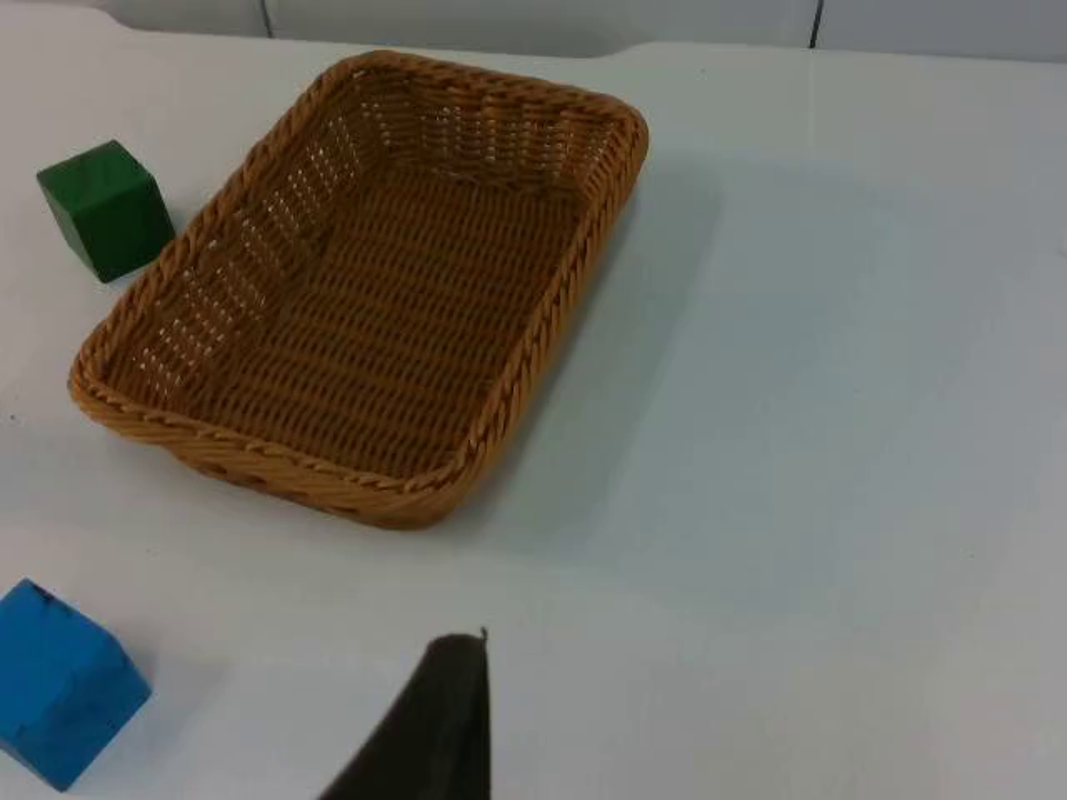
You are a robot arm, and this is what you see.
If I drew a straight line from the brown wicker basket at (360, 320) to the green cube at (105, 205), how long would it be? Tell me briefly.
Straight line: 14.9cm.

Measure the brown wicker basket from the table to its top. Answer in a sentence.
Its top is 6.6cm up.

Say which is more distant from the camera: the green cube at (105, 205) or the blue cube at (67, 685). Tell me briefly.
Probably the green cube.

